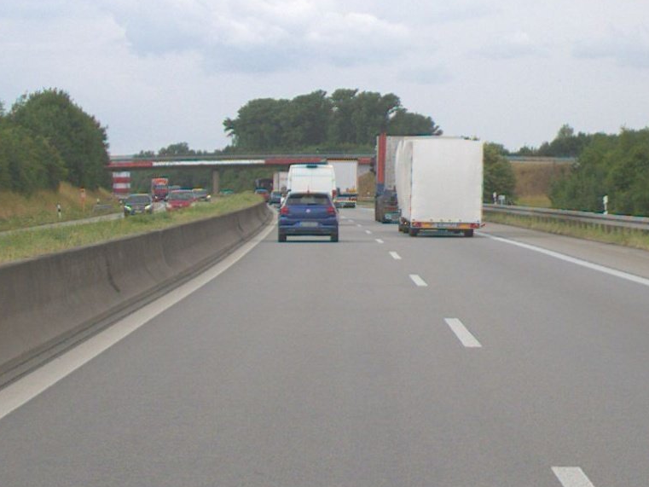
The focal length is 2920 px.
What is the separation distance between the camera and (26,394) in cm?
2106

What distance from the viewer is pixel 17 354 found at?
23429 millimetres

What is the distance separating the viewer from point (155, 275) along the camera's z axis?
3935 centimetres

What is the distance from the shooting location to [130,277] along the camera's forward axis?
3610 centimetres

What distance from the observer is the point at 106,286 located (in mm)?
32495
